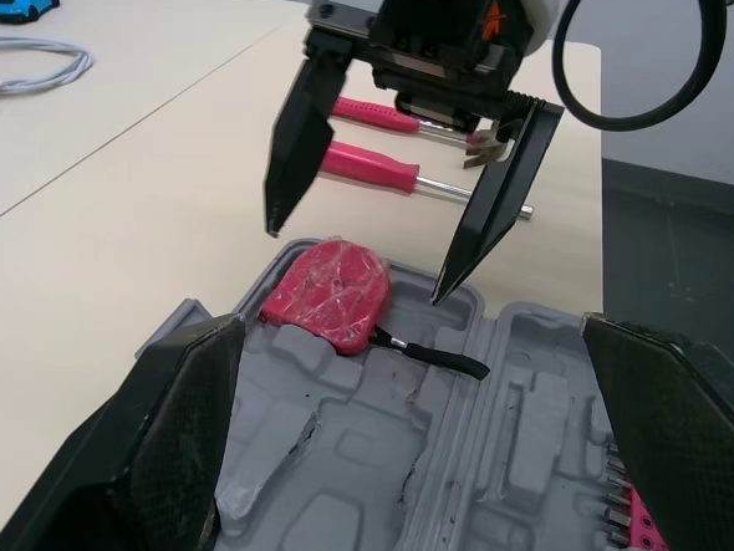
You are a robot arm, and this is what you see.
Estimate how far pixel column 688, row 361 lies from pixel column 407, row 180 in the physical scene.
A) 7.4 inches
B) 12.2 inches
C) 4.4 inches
B

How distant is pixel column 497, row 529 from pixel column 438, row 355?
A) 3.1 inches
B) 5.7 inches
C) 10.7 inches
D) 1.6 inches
A

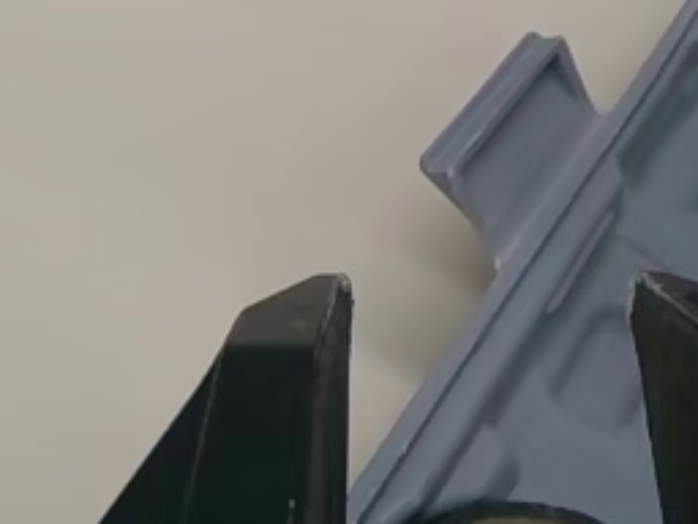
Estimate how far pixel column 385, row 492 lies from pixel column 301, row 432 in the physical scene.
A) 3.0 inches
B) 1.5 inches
A

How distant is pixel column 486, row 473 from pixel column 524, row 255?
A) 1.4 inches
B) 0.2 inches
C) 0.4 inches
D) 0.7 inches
A

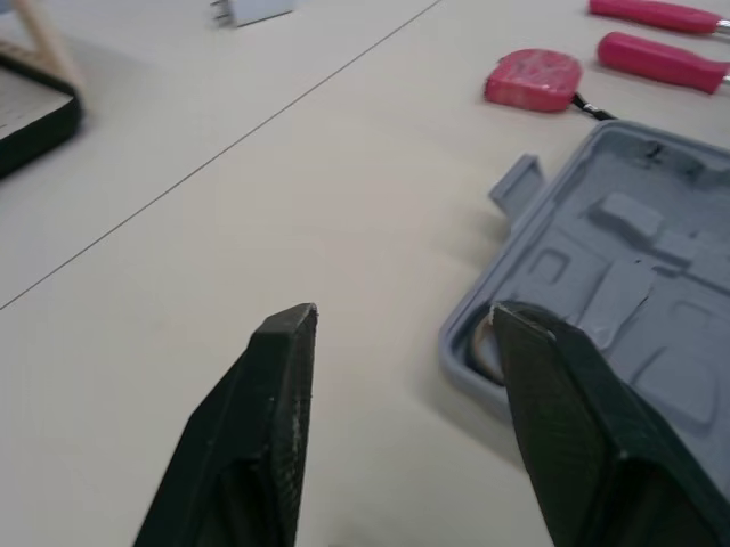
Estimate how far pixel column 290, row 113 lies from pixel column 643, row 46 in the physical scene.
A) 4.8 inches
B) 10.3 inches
B

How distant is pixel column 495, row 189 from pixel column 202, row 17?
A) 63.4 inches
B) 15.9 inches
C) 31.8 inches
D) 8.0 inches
B

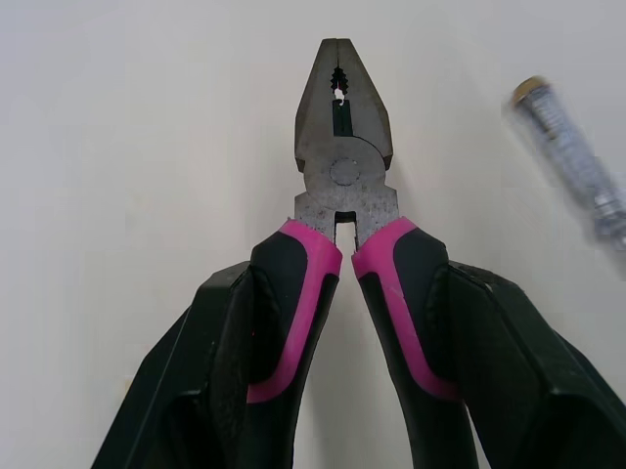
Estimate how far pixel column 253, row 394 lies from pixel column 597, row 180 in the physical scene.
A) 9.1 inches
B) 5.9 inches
B

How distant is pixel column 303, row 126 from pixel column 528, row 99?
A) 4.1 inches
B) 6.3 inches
A

